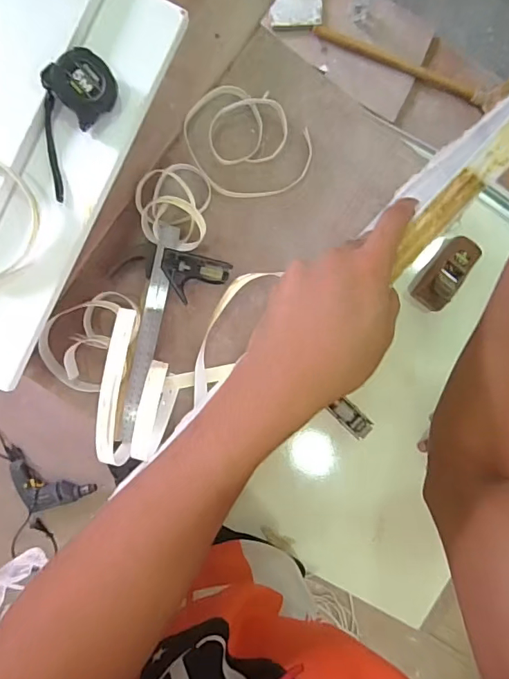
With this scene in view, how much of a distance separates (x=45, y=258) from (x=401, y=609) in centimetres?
68.7

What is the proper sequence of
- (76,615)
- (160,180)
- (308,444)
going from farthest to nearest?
(308,444), (160,180), (76,615)

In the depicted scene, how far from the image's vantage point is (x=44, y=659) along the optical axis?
0.237m

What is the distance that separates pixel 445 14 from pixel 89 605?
1.762 m

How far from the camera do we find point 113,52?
0.537m

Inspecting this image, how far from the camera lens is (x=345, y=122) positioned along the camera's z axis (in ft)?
2.258

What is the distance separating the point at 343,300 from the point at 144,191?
454mm

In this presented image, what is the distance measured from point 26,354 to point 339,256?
42.5 cm

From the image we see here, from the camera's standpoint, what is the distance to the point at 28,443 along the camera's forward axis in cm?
138.7

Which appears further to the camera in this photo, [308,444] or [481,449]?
[308,444]

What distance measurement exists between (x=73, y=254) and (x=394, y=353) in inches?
18.93

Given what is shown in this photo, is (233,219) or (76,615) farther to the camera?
(233,219)

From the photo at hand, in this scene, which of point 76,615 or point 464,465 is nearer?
point 76,615

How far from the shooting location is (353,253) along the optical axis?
0.294 metres

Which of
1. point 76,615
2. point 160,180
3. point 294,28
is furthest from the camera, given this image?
point 294,28

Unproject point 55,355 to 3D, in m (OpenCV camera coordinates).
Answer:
(-0.285, 0.023, 0.664)

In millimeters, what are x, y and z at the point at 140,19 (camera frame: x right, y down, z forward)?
(-132, -370, 535)

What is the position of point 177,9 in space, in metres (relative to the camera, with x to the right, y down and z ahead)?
(-0.090, -0.385, 0.540)

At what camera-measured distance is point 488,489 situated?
0.347 meters

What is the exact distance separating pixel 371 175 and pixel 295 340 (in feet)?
1.615

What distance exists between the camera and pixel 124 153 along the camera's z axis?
55.4cm

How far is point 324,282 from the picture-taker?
11.40 inches

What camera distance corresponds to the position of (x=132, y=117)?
1.809 ft
